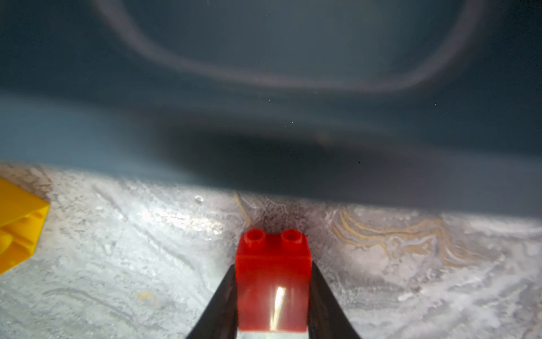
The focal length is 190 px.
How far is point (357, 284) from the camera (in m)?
0.10
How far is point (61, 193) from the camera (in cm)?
8.8
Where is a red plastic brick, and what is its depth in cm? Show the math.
Location: (273, 259)
Edge pixels: (236, 279), (309, 281)
Span in the image = √((309 − 236)² + (281 − 279)²) = 73 px
Real span ≈ 3.0 cm
Distance = focal length × real span / span in the image = 190 × 3.0 / 73 = 7.8 cm
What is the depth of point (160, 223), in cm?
9.1
